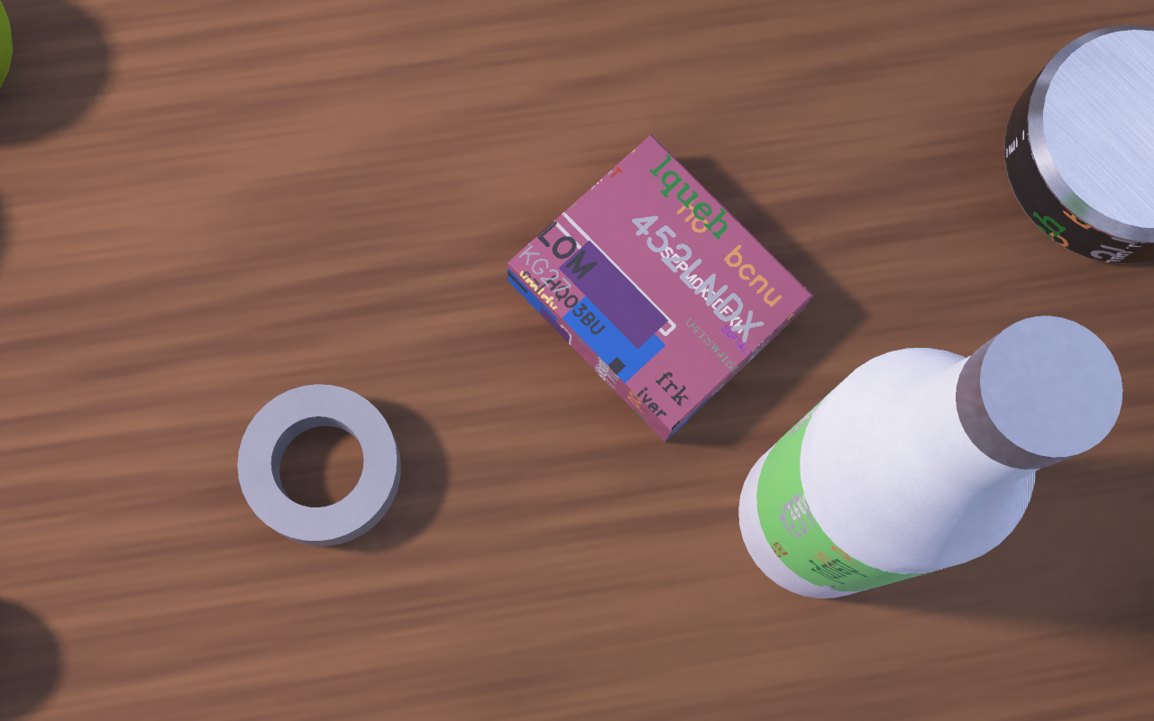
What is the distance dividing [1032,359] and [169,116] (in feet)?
1.19

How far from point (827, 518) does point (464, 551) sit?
0.537ft

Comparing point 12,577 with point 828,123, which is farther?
point 828,123

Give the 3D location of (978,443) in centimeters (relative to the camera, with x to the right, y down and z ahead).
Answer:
(8.7, 1.8, 31.2)

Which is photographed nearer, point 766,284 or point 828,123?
point 766,284

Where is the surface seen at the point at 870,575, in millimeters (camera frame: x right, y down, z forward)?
(86, 63, 422)

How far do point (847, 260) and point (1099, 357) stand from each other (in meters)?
0.25

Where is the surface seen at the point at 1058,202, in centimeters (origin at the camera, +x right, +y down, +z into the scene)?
(17.5, -5.7, 52.4)

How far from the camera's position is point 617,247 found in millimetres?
518

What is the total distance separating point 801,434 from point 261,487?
0.19 m

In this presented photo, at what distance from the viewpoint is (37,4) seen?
0.56m

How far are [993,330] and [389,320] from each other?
0.23 m

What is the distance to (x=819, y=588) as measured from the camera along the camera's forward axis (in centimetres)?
48.7

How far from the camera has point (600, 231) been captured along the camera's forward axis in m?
0.52

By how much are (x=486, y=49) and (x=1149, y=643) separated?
330mm

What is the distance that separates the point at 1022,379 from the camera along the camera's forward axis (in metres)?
0.30

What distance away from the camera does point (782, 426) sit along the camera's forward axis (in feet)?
1.75

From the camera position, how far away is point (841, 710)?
510 millimetres

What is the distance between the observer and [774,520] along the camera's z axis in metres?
0.46

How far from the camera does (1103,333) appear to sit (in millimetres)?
545
